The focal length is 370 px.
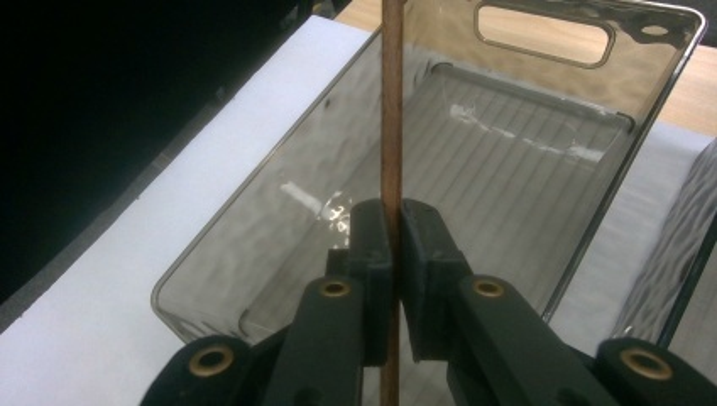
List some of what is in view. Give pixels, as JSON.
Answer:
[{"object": "thin brown wooden chopstick", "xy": [389, 110]}]

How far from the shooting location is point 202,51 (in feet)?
3.811

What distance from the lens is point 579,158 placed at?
23.3 centimetres

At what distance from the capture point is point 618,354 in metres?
0.055

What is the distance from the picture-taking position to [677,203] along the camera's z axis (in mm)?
200

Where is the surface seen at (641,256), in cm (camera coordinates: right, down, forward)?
(15.5, 2.9, 19.9)

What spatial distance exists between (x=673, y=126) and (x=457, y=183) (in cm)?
13.6

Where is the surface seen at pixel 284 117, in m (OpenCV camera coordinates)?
(-0.064, -0.075, 0.322)

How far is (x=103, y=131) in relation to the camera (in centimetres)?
103.3

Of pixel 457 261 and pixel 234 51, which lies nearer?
pixel 457 261

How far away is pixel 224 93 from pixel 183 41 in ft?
0.773

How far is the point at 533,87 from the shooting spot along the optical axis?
266 mm

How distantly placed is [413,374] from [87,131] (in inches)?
44.95

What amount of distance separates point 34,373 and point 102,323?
0.182ft

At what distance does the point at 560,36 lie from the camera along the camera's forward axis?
226 millimetres

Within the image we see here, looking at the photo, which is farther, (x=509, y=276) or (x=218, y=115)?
(x=218, y=115)

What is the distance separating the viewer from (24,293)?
109.7 centimetres
